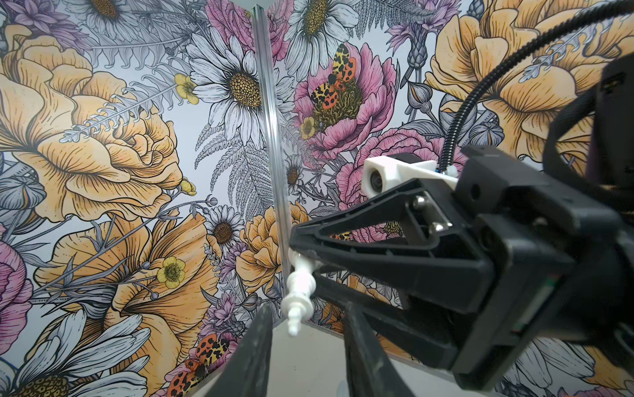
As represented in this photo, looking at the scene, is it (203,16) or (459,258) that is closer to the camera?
(459,258)

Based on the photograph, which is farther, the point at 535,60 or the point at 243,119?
the point at 243,119

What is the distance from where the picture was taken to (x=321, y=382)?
472 mm

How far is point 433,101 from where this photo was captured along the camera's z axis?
47.1cm

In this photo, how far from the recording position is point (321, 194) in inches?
26.63

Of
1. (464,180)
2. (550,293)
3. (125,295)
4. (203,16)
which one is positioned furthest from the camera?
(203,16)

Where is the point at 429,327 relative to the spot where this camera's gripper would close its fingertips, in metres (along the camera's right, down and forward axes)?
(0.054, 0.005, 0.004)

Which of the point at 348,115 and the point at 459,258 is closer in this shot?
the point at 459,258

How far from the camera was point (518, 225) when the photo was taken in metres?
0.08

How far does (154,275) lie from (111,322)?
0.09 metres

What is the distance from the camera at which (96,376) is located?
1.311ft

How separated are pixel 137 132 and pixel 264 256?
1.472 feet

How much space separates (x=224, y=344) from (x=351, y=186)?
1.708ft

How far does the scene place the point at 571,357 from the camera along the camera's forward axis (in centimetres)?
38.6

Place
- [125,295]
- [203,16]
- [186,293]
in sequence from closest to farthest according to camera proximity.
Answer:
[125,295], [186,293], [203,16]

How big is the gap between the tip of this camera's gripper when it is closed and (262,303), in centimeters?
68.1

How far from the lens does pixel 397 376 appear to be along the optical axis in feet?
0.20

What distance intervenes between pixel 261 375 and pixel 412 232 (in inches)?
3.37

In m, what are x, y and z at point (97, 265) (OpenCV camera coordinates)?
(-0.389, 0.128, 0.411)

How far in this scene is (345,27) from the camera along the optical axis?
57.0cm

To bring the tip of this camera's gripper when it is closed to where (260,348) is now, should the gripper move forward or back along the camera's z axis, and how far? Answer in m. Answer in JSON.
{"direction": "back", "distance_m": 0.027}

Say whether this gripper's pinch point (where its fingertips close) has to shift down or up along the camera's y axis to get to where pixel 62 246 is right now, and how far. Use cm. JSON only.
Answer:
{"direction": "down", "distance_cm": 3.7}

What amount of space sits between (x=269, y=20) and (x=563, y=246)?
34.21 inches

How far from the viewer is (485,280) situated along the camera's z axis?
0.250 feet

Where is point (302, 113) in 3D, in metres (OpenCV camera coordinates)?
(-0.019, -0.222, 0.684)

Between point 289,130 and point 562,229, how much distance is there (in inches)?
27.45

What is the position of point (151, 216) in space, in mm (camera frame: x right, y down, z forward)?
(-340, 52, 483)
